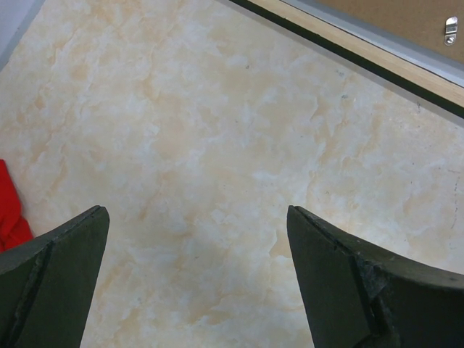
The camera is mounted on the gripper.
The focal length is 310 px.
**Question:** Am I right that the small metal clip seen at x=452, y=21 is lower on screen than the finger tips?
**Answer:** no

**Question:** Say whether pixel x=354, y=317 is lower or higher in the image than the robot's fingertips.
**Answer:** lower

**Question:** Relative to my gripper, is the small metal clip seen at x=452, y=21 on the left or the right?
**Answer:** right

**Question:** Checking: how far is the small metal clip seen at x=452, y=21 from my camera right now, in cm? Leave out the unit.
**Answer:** 30.1

